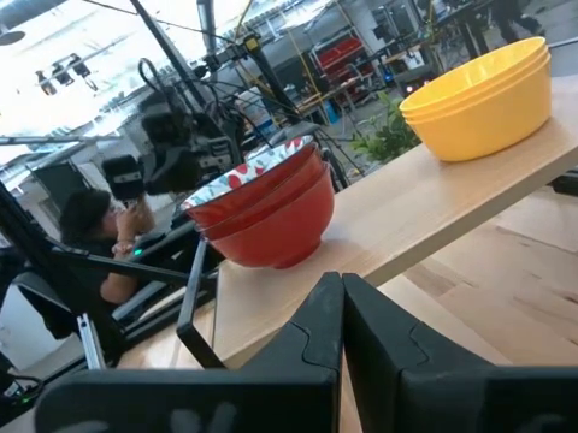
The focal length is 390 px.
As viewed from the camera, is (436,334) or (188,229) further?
(188,229)

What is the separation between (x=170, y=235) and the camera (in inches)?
48.94

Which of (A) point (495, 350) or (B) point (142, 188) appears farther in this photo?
(B) point (142, 188)

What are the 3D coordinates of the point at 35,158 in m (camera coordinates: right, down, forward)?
(-2.255, -0.520, 3.542)

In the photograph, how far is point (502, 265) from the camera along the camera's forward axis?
41.2 centimetres

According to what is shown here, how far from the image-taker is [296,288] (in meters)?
0.279

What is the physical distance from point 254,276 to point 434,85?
0.816 feet

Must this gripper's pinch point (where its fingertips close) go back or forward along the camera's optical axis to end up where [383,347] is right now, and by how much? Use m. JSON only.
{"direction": "back", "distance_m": 0.043}

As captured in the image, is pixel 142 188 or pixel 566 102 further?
pixel 142 188

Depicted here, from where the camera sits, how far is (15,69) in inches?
130.81

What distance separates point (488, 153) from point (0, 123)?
13.488ft

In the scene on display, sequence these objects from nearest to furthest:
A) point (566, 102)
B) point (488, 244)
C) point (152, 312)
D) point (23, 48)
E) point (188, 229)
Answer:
point (566, 102)
point (488, 244)
point (152, 312)
point (188, 229)
point (23, 48)

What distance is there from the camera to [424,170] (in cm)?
35.3

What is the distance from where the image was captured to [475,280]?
41.4cm

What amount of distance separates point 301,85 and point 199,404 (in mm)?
3979

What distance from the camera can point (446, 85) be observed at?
0.369 metres

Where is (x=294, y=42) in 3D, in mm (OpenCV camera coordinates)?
(54, -1637, 3679)

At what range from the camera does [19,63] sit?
131.03 inches

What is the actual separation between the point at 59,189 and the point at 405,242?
145.59 inches

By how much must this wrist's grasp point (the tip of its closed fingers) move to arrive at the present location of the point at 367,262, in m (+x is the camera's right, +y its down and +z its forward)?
(0.038, 0.012, 0.150)

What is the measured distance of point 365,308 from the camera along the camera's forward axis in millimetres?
81

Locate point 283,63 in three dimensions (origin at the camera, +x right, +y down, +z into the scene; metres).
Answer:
(-0.049, -1.472, 3.756)

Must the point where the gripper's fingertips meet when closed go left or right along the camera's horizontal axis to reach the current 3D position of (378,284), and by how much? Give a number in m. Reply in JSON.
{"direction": "right", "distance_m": 0.043}

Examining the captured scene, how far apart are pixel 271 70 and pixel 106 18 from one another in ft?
8.590

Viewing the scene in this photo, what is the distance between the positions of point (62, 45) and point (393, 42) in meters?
2.942

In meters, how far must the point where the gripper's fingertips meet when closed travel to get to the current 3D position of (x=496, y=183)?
0.203

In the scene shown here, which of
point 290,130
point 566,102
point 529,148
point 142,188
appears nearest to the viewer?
point 529,148
